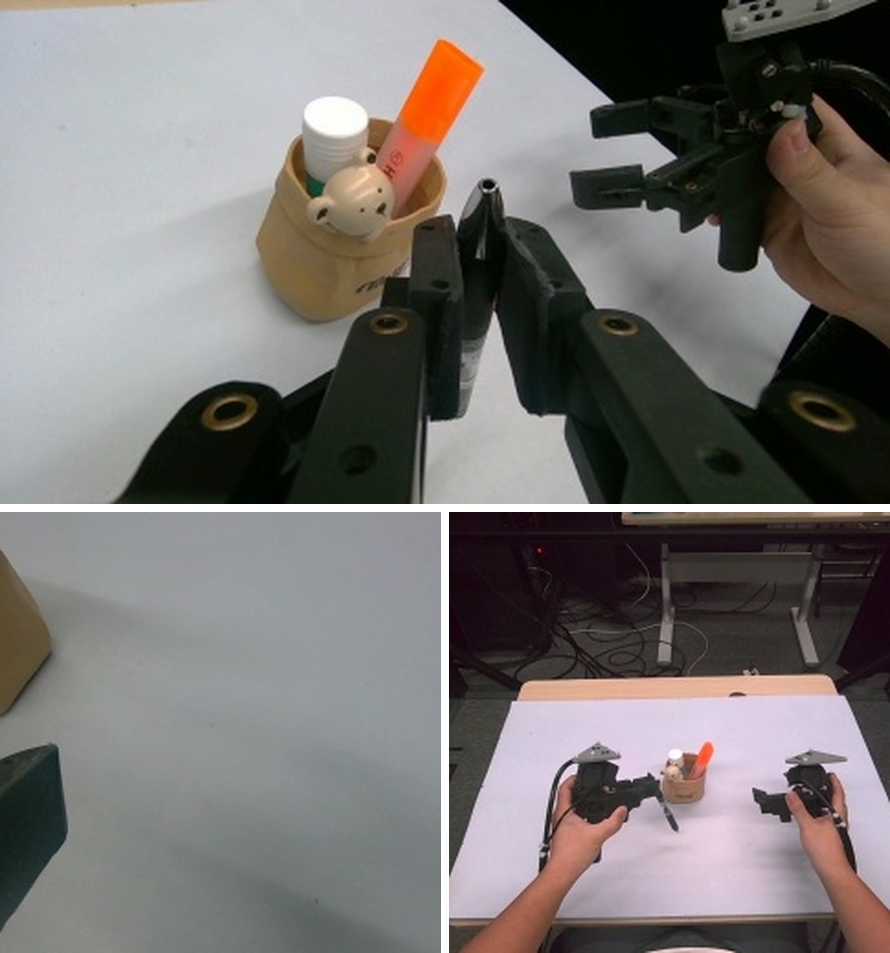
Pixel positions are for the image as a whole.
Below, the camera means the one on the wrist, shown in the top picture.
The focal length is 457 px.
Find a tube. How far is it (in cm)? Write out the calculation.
Location: (334, 131)
Opposite edges: (305, 147), (364, 147)
Apparent size = 364 − 305 = 59 px
Actual size ≈ 2.3 cm
Depth = focal length × actual size ÷ apparent size = 457 × 2.3 ÷ 59 = 17.8 cm
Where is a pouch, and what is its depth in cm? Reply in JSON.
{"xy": [337, 261], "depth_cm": 20.1}
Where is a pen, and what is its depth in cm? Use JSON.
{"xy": [477, 285], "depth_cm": 11.6}
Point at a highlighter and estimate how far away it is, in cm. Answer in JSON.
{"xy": [425, 112], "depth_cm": 20.8}
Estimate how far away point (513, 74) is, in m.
0.465
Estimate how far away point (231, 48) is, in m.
0.339
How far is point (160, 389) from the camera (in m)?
0.198
